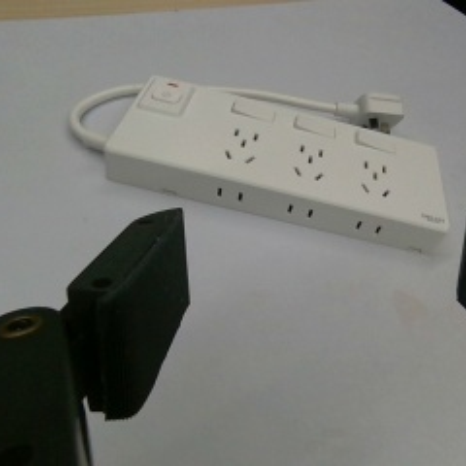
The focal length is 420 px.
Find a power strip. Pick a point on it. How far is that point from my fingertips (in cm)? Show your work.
Where the fingertips would meet: pixel (333, 257), depth ~ 11.2 cm
Power strip: pixel (210, 146), depth ~ 25.8 cm
Ahead = object depth - fingertip depth = 25.8 - 11.2 = 14.6 cm
Right of the fingertips ~ -6.1 cm
Down from the fingertips ~ -5.9 cm
Distance = sqrt(ahead**2 + right**2 + down**2) = sqrt(14.6**2 + (-6.1)**2 + (-5.9)**2) = 16.9 cm
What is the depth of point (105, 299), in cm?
7.0
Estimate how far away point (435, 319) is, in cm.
23.7
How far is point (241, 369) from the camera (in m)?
0.199
